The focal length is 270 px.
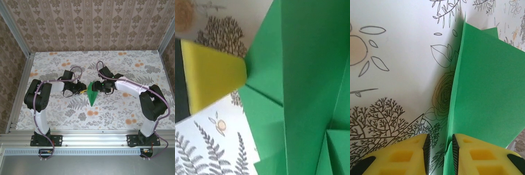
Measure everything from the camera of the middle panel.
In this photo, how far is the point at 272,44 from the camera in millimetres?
169

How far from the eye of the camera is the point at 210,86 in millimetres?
141

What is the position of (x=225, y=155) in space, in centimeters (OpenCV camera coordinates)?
(-2.7, 5.2, 21.4)

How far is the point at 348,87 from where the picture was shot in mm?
142

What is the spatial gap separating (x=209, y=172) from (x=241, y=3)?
13.2 cm

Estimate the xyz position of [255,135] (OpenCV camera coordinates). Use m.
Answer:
(-0.004, 0.033, 0.189)

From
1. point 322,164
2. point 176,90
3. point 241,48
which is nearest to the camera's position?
point 176,90

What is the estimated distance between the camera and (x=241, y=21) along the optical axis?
0.189 m

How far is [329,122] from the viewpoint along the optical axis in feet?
0.497

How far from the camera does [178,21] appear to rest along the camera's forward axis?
0.224 meters

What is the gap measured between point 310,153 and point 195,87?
2.69 inches

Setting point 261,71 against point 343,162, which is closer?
point 343,162

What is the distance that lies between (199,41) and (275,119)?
8.8 centimetres

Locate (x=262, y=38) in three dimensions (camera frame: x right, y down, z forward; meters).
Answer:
(0.000, -0.031, 0.174)

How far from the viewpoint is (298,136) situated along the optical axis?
0.133 m

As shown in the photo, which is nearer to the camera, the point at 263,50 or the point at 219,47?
the point at 263,50

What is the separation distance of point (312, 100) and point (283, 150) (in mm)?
52

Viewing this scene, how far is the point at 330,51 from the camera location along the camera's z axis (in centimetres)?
12.5

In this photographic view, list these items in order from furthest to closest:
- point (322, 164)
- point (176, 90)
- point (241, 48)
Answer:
1. point (241, 48)
2. point (322, 164)
3. point (176, 90)

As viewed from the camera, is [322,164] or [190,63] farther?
[322,164]

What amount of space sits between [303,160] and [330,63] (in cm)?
5.5

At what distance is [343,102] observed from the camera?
0.477 feet

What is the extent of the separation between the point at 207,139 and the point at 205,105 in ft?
0.301
